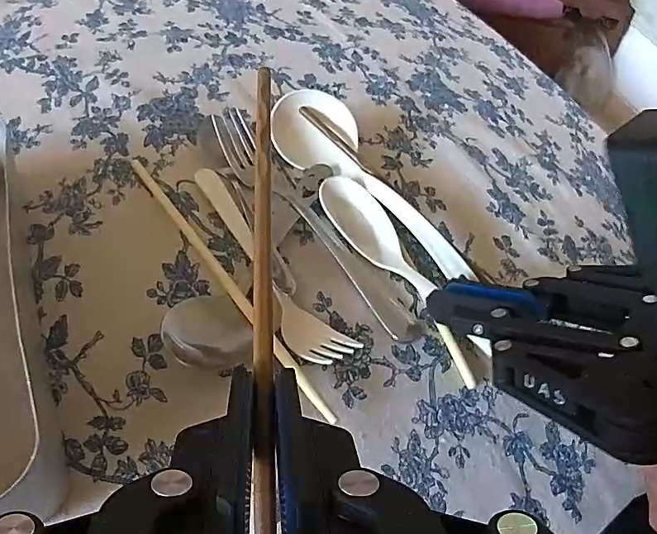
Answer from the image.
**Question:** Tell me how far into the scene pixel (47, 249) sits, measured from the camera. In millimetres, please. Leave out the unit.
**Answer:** 243

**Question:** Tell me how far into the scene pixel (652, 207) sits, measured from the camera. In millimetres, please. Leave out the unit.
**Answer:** 129

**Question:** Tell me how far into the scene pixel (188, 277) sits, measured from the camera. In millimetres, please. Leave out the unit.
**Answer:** 255

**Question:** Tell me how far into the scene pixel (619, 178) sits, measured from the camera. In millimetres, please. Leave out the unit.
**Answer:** 134

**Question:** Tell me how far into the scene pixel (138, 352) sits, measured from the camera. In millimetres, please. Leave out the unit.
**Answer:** 223

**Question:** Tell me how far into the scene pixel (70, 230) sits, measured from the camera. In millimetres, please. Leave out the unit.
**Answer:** 254

